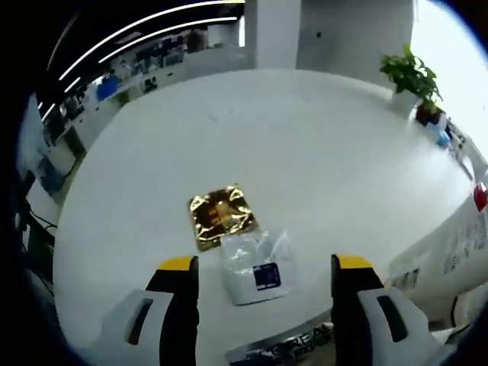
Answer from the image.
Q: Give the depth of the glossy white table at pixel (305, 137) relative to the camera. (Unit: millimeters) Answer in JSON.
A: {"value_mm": 257}
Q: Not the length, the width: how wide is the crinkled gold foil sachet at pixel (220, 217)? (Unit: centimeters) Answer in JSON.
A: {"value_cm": 6.3}
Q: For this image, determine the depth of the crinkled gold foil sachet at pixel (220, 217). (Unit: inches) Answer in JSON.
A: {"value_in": 6.4}
